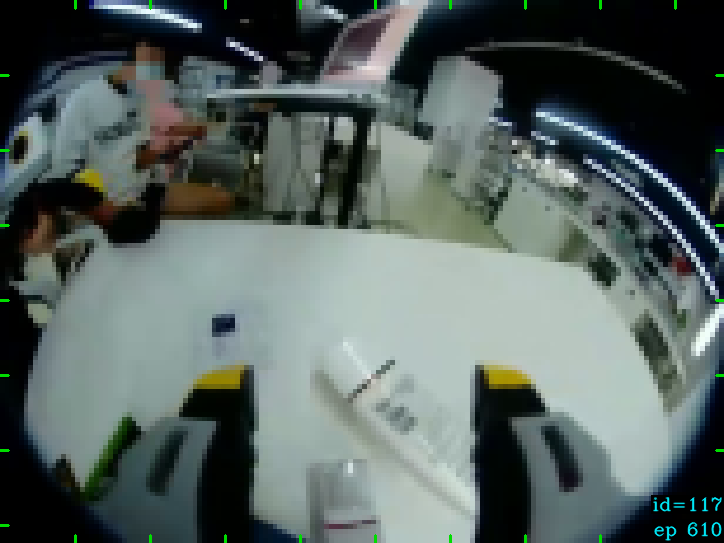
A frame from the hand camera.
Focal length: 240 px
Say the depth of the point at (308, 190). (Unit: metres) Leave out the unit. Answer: 1.6
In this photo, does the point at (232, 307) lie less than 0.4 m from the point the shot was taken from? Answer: Yes
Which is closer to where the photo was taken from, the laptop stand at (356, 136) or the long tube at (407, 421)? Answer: long tube
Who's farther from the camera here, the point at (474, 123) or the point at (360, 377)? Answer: point at (474, 123)
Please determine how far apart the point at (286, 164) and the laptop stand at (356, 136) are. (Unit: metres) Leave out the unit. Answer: 1.2
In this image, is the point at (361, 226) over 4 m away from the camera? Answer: No
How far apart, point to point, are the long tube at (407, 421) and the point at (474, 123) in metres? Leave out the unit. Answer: 4.7
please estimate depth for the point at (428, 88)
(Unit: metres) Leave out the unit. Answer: 3.6
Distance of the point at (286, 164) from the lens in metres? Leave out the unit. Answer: 1.5
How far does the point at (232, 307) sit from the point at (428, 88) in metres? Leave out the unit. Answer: 5.2
